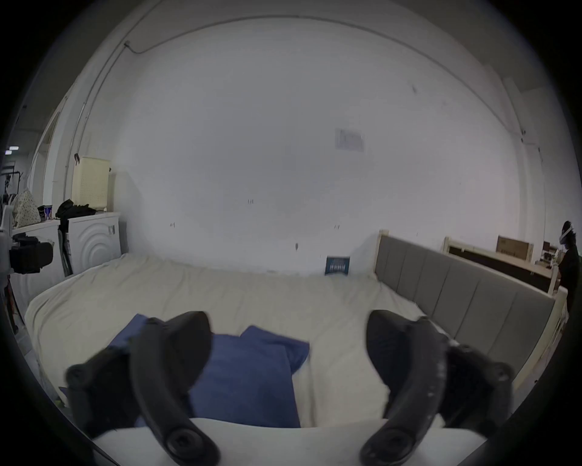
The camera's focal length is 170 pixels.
- What distance separates the surface at x=301, y=263 from the camera? Roughly is fine. Write numbers in words.
- One hundred twenty centimetres
- What's the camera depth reading for the surface at x=301, y=102? Roughly is fine. Write numbers in words.
- One hundred three centimetres
- How far does the surface at x=389, y=167 lie from the point of view of this shot? Roughly is fine. Write numbers in words.
- One hundred twelve centimetres
- How far from the camera would you say the surface at x=404, y=181 is? Roughly is fine. Write numbers in words.
- One hundred fourteen centimetres
- Find the distance between the surface at x=299, y=215 and the camera. Roughly is fine. Write numbers in words.
- One hundred fifteen centimetres
- What distance separates the surface at x=301, y=102 from the surface at x=301, y=263? Roughly is fine. Write numbers in words.
- One hundred nineteen centimetres
- How much is the distance from the surface at x=389, y=167 to the surface at x=257, y=278? Roughly is fine. Write numbers in words.
- One hundred twenty-three centimetres
